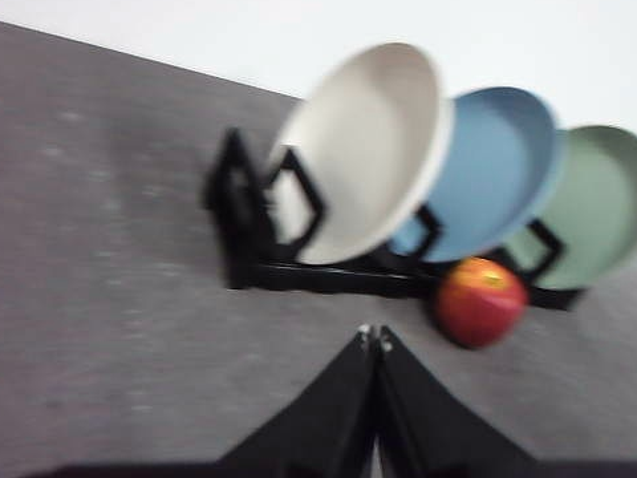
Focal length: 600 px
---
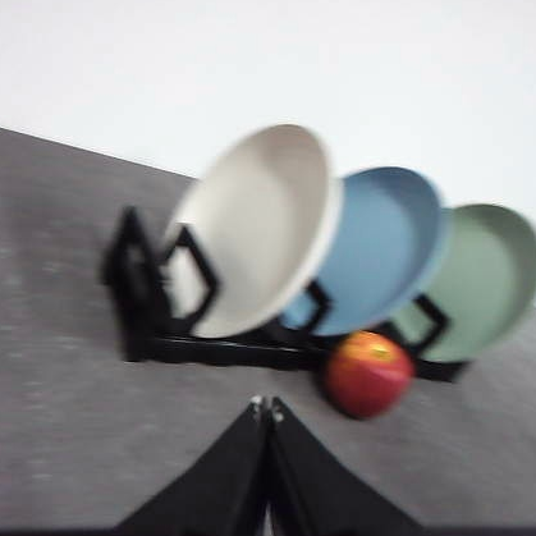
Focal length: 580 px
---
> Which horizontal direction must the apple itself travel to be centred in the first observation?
left
